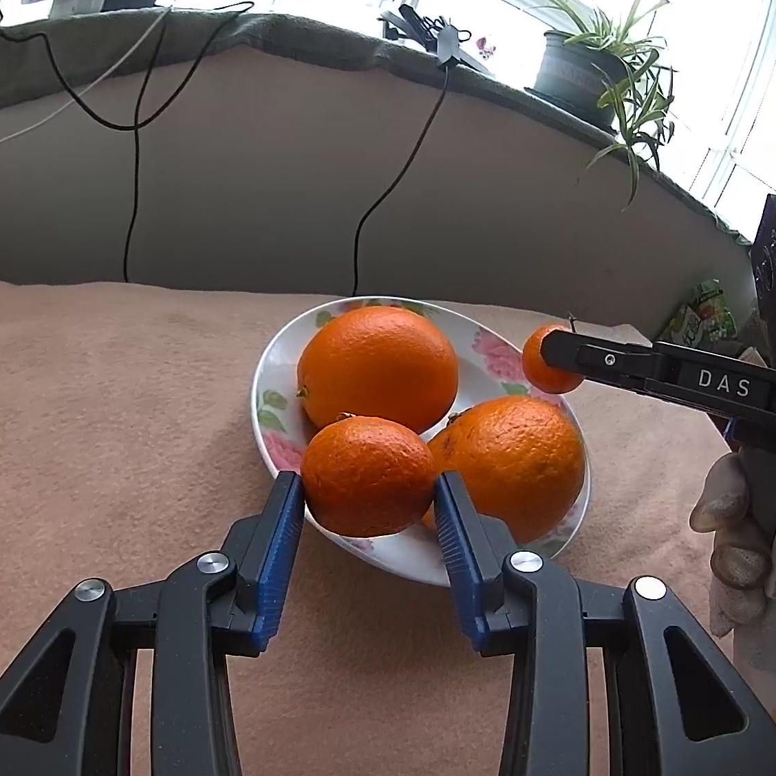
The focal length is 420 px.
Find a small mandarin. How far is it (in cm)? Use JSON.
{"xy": [368, 474], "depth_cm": 10.8}
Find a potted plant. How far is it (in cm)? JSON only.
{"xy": [585, 68], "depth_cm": 37.8}
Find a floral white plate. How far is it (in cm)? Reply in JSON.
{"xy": [275, 398], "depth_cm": 18.8}
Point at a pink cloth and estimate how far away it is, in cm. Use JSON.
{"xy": [69, 412], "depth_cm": 17.4}
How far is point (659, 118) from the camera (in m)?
0.283
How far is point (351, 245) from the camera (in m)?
0.428
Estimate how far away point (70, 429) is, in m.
0.168
